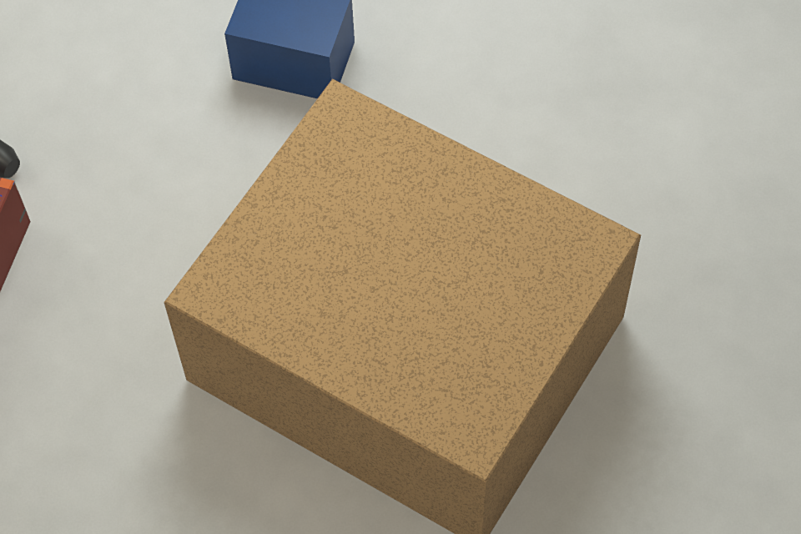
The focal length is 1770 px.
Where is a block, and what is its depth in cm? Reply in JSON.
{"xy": [290, 43], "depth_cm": 94.9}
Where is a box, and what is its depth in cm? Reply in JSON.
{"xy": [404, 308], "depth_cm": 82.2}
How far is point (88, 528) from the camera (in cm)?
86.6
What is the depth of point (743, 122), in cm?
97.3
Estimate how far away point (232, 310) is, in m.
0.823
